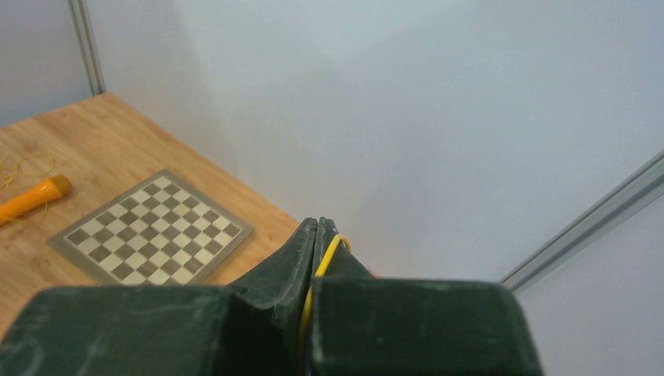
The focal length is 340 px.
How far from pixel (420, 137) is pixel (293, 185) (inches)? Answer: ~13.8 in
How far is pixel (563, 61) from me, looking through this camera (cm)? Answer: ~42.8 cm
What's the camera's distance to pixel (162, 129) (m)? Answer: ~0.973 m
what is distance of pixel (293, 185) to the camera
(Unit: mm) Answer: ~819 mm
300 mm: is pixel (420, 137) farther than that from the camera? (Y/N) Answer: Y
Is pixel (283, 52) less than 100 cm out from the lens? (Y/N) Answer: Y
